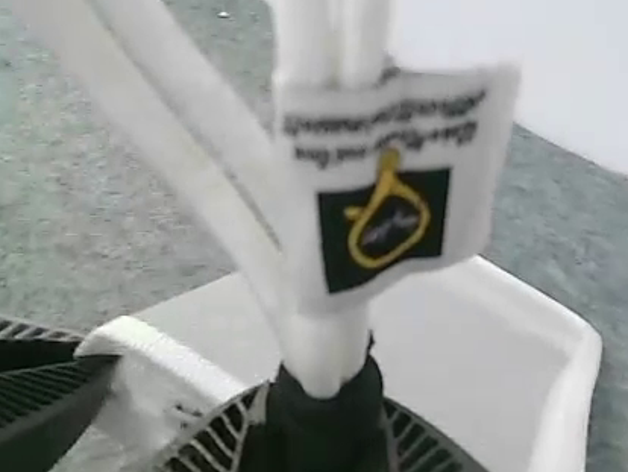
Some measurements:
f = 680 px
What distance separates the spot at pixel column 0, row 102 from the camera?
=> 47.4 cm
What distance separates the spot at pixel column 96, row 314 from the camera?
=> 33.4 cm
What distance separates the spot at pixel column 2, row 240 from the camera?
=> 37.0 cm
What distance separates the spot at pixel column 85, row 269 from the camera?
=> 36.0 cm
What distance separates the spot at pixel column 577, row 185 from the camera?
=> 48.2 cm
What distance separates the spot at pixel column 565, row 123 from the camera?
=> 52.0 cm
